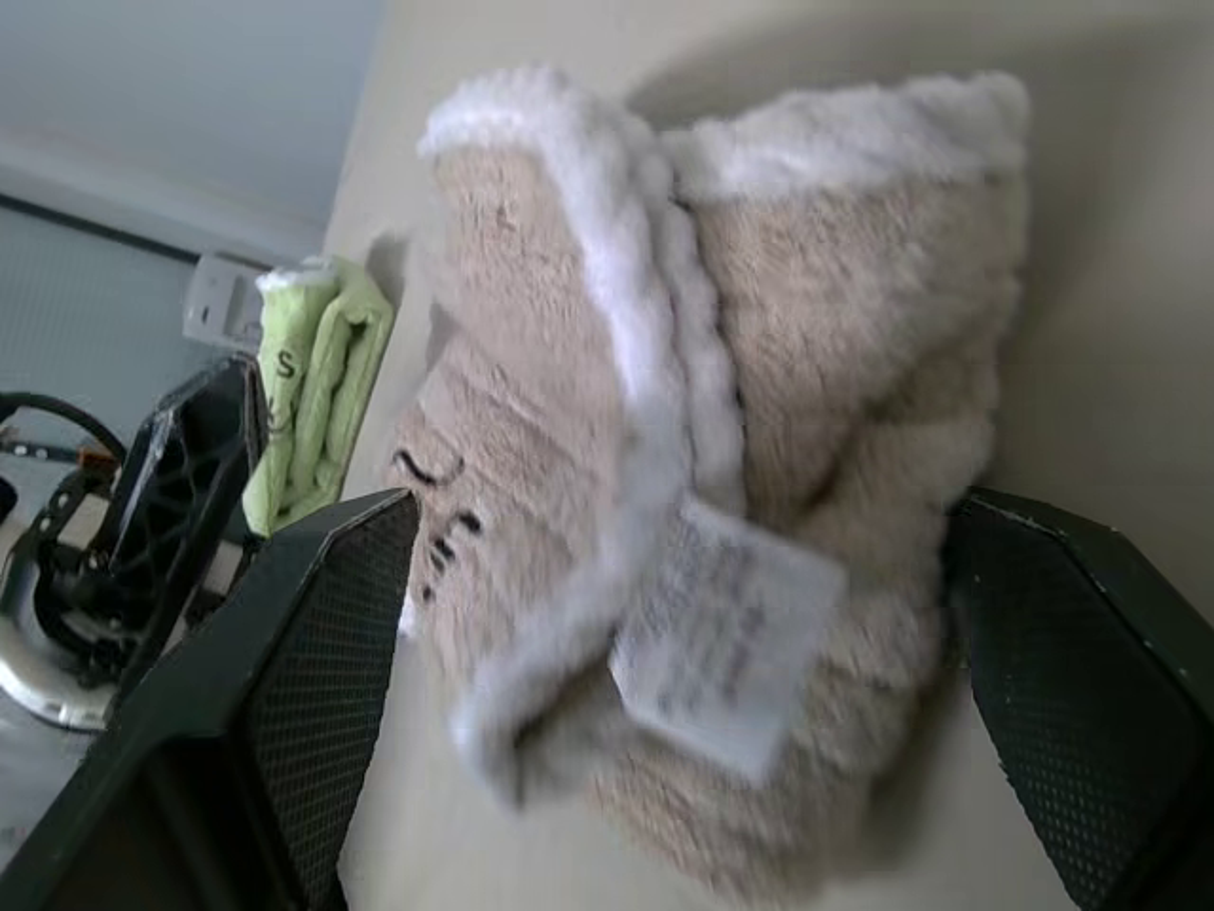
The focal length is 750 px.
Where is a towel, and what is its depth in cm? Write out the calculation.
Location: (759, 420)
Edge pixels: (663, 853), (729, 119)
Size in the image = sqrt((729 - 663)^2 + (853 - 119)^2) = 737 px
Actual size: about 8.9 cm
Distance = focal length * actual size / size in the image = 750 * 8.9 / 737 = 9.1 cm
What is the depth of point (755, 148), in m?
0.088
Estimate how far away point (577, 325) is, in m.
0.102
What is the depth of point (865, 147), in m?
0.078
